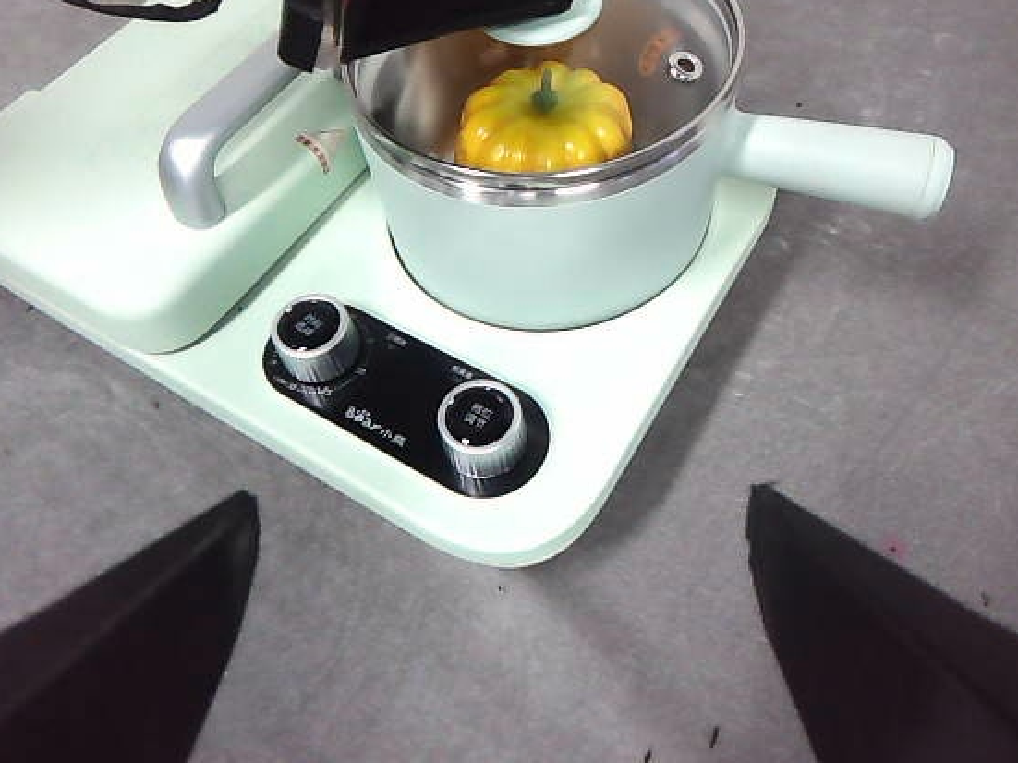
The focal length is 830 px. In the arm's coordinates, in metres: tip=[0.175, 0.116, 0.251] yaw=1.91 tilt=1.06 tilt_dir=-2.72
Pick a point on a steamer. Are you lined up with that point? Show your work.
Steamer: at (558, 255)
Spot straight below the gripper: below the picture
Gap right in the picture ≈ 0.005 m
Gap up in the picture ≈ 0.165 m
Picture right, in the arm's axes = (cos(yaw), sin(yaw)) = (cos(1.91), sin(1.91)) = (-0.333, 0.943)
Picture up, in the arm's axes = (-sin(yaw), cos(yaw)) = (-0.943, -0.333)
Move = gap right · picture right + gap up · picture up = 0.005 · (-0.333, 0.943) + 0.165 · (-0.943, -0.333) = (-0.157, -0.050) m
Goal = tip + move = (0.175, 0.116) + (-0.157, -0.050) = (0.018, 0.066) m
Length of the move = √((-0.157)² + (-0.050)²) = 0.165 m
Lined up (within 0.02 m)? 0.165 ≥ 0.02, so no
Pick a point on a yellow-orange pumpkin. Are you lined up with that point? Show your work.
Yellow-orange pumpkin: at (544, 122)
Spot straight below the gripper: below the picture
Gap right in the picture ≈ 0.003 m
Gap up in the picture ≈ 0.236 m
Picture right, in the arm's axes = (cos(yaw), sin(yaw)) = (cos(1.91), sin(1.91)) = (-0.333, 0.943)
Picture up, in the arm's axes = (-sin(yaw), cos(yaw)) = (-0.943, -0.333)
Move = gap right · picture right + gap up · picture up = 0.003 · (-0.333, 0.943) + 0.236 · (-0.943, -0.333) = (-0.224, -0.076) m
Goal = tip + move = (0.175, 0.116) + (-0.224, -0.076) = (-0.049, 0.040) m
Length of the move = √((-0.224)² + (-0.076)²) = 0.237 m
Lined up (within 0.02 m)? 0.237 ≥ 0.02, so no
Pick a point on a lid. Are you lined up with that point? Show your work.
Lid: at (651, 15)
Spot straight below the gripper: below the picture
Gap right in the picture ≈ 0.050 m
Gap up in the picture ≈ 0.260 m
Picture right, in the arm's axes = (cos(yaw), sin(yaw)) = (cos(1.91), sin(1.91)) = (-0.333, 0.943)
Picture up, in the arm's axes = (-sin(yaw), cos(yaw)) = (-0.943, -0.333)
Move = gap right · picture right + gap up · picture up = 0.050 · (-0.333, 0.943) + 0.260 · (-0.943, -0.333) = (-0.262, -0.039) m
Goal = tip + move = (0.175, 0.116) + (-0.262, -0.039) = (-0.087, 0.077) m
Length of the move = √((-0.262)² + (-0.039)²) = 0.265 m
Lined up (within 0.02 m)? 0.265 ≥ 0.02, so no
